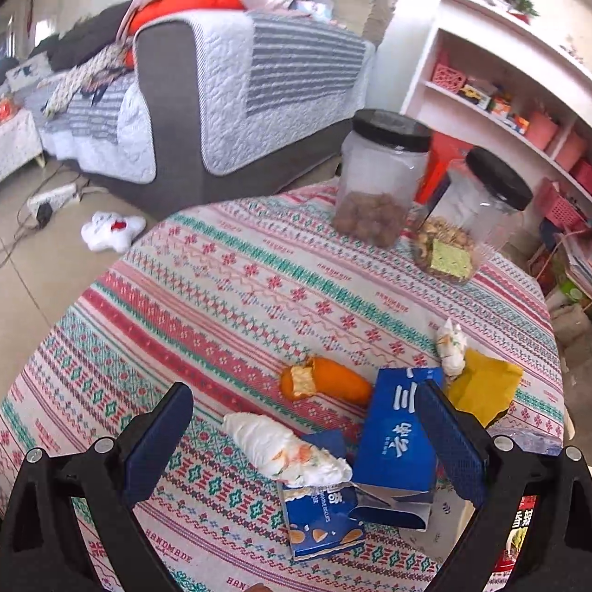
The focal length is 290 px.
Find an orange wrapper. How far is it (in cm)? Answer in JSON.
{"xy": [324, 382], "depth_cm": 23.0}
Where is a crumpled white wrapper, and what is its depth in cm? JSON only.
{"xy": [283, 450], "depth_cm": 16.6}
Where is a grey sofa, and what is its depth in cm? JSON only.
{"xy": [192, 93], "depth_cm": 31.6}
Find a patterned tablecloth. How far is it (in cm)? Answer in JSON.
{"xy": [227, 288], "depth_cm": 27.9}
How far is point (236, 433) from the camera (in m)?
0.180
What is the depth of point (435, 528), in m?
0.134
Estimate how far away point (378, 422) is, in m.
0.194
